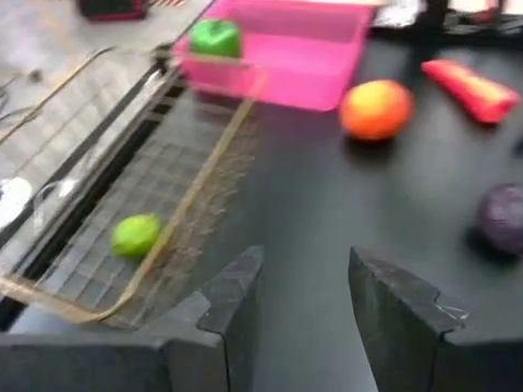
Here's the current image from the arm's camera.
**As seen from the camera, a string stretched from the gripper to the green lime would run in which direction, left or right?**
left

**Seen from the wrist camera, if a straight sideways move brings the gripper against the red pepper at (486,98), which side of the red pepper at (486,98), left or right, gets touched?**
left

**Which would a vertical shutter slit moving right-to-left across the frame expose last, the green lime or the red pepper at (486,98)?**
the green lime

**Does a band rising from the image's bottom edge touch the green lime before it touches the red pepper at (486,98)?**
yes

